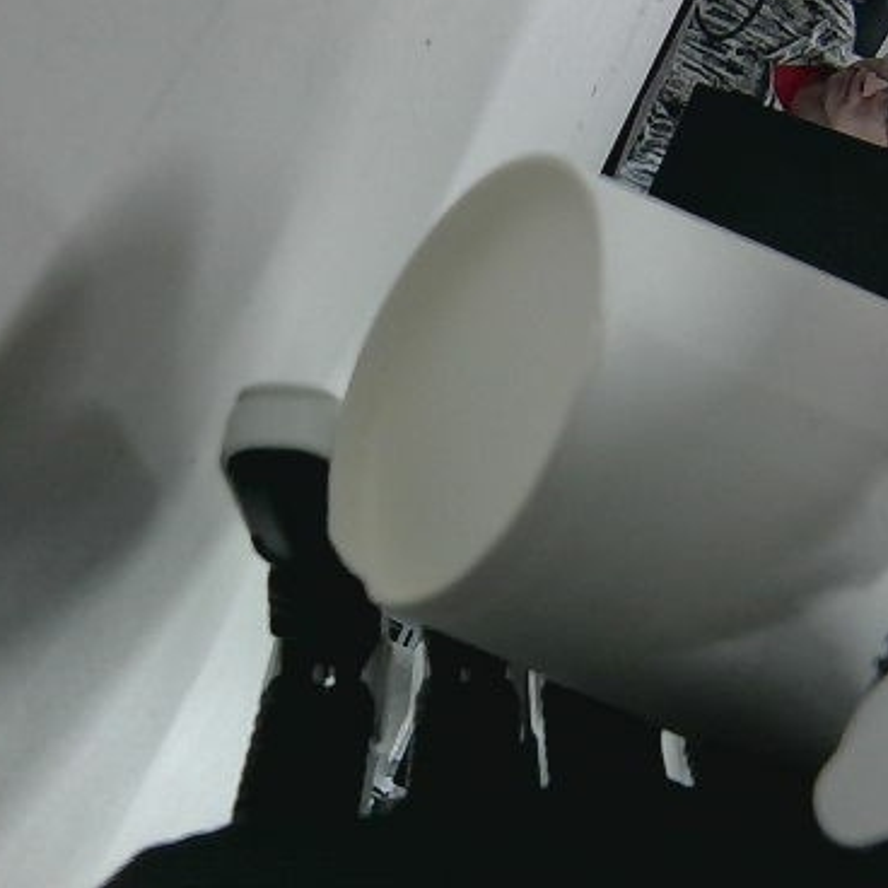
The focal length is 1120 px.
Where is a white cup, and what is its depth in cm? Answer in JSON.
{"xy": [650, 462], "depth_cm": 10.5}
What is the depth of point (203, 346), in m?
0.17
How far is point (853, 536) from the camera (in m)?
0.11
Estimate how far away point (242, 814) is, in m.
0.14
